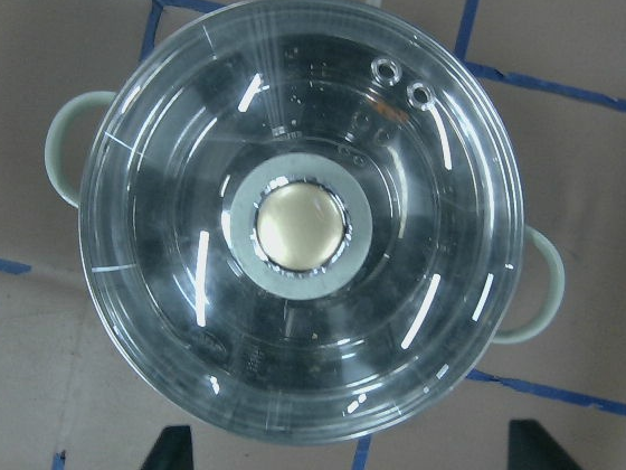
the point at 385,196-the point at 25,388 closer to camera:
point at 385,196
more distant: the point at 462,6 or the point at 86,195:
point at 462,6
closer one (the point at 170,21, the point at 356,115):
point at 356,115
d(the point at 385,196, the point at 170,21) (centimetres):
22.3
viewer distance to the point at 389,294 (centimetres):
37.7
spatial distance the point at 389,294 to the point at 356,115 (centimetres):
12.9
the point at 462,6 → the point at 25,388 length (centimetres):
47.6
